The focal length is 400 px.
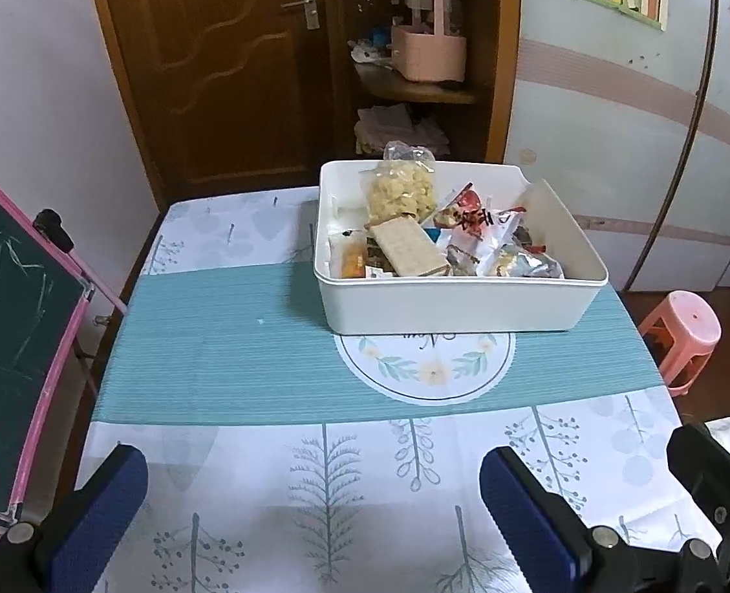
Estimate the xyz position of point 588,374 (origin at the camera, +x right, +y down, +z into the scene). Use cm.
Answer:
(25.8, 8.1, 39.4)

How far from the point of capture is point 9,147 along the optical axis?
680 mm

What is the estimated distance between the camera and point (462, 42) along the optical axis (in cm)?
92.0

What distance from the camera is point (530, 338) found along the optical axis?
1.413 ft

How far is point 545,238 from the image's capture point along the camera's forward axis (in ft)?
1.706

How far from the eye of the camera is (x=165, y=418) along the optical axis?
1.140ft

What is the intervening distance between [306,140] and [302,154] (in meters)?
0.072

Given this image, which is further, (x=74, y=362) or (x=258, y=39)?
(x=258, y=39)

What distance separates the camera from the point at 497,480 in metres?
0.100

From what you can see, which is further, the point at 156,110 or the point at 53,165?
the point at 156,110

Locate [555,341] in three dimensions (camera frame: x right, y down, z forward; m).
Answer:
(0.225, 0.047, 0.426)

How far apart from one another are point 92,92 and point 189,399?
1.374 metres

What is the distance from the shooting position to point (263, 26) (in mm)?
1214

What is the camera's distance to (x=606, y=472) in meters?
0.312

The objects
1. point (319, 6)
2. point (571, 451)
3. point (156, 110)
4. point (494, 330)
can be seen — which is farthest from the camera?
point (156, 110)

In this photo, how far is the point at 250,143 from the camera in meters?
1.559

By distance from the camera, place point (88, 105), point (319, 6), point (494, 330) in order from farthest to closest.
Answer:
1. point (319, 6)
2. point (88, 105)
3. point (494, 330)

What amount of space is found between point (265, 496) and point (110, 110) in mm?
1570

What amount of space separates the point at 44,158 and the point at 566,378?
134.6cm

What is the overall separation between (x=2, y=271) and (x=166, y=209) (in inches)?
52.68

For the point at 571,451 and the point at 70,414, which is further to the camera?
the point at 70,414

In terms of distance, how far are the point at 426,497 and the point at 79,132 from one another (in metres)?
1.444

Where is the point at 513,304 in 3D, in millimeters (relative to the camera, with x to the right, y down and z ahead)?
(155, 5, 393)
